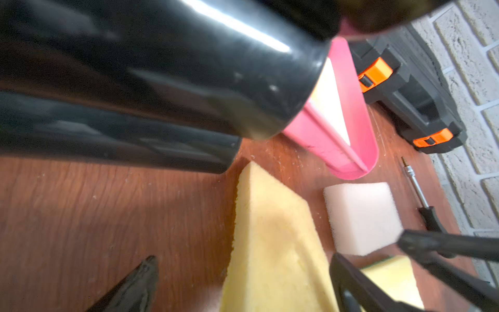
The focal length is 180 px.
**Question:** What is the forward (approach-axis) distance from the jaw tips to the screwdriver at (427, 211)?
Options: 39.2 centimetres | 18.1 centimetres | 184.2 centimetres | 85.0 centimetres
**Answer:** 18.1 centimetres

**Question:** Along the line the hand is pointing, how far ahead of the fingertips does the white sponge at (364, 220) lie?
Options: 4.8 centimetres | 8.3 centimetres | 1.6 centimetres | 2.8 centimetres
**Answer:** 8.3 centimetres

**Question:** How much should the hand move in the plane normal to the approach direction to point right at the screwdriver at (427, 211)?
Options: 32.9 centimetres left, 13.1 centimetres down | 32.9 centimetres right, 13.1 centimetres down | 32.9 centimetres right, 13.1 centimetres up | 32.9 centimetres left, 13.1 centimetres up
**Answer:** 32.9 centimetres right, 13.1 centimetres down

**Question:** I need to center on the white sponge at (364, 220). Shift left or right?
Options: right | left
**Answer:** right

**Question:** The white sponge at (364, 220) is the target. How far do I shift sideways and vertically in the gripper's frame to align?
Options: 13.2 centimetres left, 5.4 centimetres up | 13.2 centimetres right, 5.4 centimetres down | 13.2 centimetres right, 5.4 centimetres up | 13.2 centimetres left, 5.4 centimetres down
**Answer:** 13.2 centimetres right, 5.4 centimetres down

